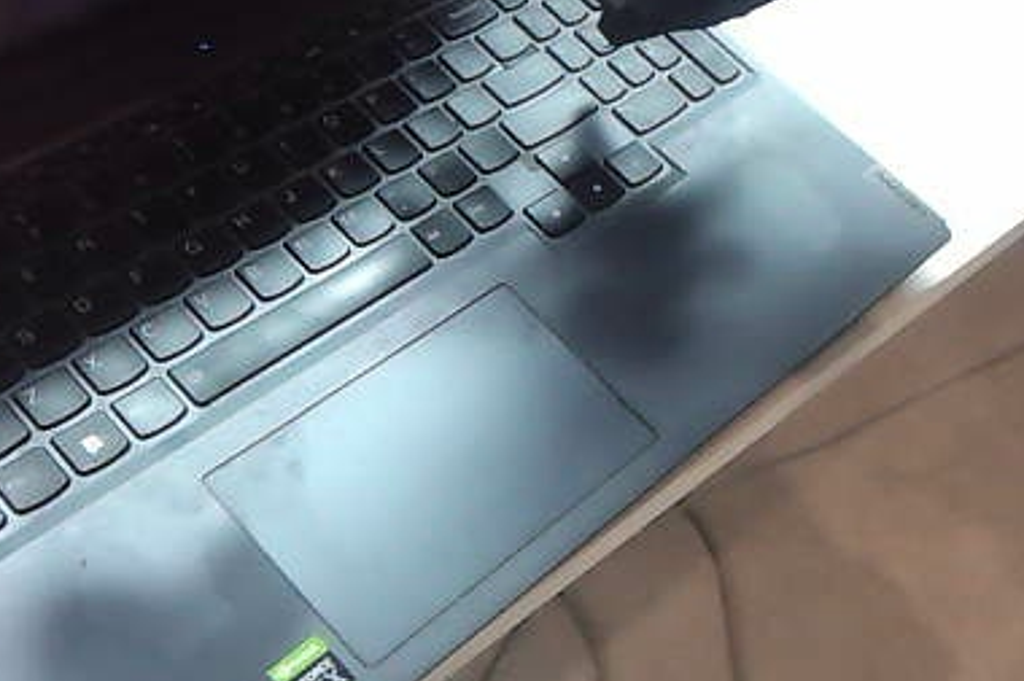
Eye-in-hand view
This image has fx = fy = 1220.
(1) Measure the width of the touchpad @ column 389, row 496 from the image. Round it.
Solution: ~3 in
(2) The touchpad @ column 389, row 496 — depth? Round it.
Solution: ~14 in
